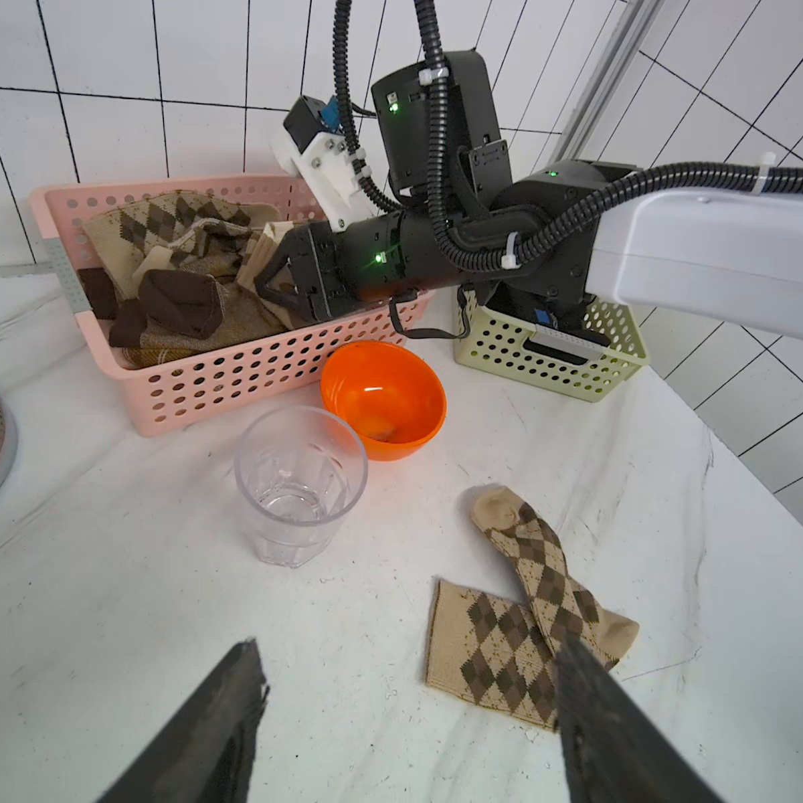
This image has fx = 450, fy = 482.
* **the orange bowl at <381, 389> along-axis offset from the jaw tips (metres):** 0.328
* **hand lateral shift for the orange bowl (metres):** 0.009 left
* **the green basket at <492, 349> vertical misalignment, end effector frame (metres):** 0.088 down
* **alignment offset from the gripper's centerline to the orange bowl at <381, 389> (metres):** 0.009 left, 0.096 down
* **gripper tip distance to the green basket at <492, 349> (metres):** 0.432
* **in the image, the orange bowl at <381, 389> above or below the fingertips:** above
